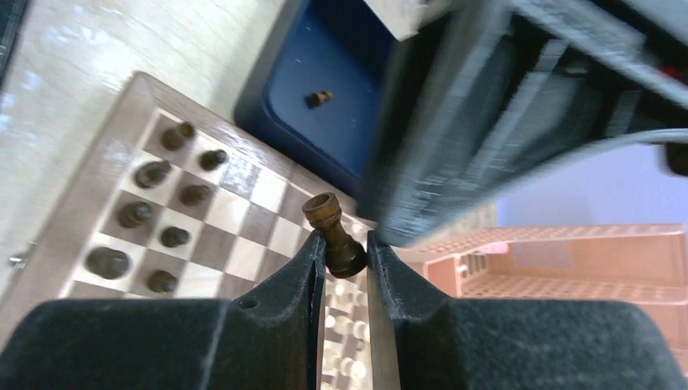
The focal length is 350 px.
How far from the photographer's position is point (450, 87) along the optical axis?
0.325 ft

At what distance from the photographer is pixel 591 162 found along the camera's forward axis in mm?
617

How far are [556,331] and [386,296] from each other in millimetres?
48

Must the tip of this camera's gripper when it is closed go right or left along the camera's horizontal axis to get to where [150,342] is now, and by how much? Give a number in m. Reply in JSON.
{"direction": "left", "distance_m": 0.017}

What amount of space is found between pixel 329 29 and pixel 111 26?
0.736ft

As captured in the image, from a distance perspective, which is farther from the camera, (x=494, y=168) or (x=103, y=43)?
(x=103, y=43)

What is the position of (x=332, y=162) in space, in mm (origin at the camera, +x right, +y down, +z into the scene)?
(-17, -35, 327)

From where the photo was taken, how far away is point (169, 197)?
0.252 meters

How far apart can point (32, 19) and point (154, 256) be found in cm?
17.2

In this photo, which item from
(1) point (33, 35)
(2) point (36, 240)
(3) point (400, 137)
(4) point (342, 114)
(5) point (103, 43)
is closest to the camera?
(3) point (400, 137)

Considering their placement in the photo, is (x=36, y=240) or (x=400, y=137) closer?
(x=400, y=137)

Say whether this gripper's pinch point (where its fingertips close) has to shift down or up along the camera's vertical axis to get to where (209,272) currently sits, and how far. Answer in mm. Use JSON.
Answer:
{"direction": "down", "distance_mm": 39}

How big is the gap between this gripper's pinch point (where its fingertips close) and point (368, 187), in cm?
2.3

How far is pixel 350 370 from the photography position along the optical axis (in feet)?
1.191

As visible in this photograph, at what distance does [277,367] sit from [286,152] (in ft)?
0.913

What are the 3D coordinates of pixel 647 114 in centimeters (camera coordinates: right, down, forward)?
(10.0, -2.9, 11.7)

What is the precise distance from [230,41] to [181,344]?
0.345m

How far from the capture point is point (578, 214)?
0.612 meters

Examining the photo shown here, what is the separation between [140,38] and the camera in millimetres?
270

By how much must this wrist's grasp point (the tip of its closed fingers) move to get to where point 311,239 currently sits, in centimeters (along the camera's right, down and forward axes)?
(-1.3, -0.1, -2.1)

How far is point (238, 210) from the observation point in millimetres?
288

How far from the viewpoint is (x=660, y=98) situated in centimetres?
11.3

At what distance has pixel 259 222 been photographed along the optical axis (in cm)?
30.0

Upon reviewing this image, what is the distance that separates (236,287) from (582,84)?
10.22 inches

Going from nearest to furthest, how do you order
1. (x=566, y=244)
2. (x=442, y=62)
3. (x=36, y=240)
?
(x=442, y=62), (x=36, y=240), (x=566, y=244)

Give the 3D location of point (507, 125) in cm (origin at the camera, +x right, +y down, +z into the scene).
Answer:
(5.0, -2.4, 11.2)

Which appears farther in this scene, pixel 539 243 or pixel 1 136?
pixel 539 243
